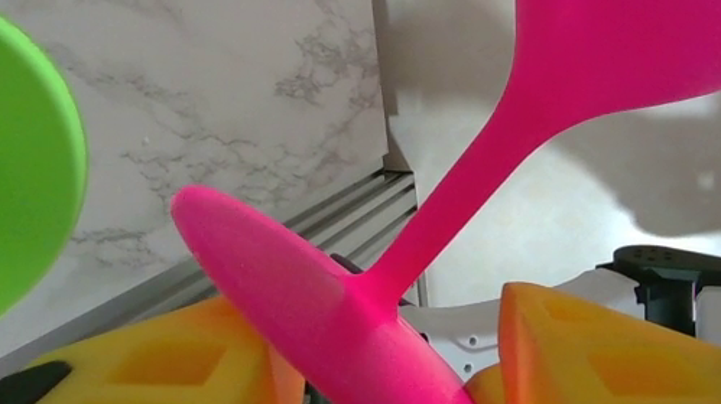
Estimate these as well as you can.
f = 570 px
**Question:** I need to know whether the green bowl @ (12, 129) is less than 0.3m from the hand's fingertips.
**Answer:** yes

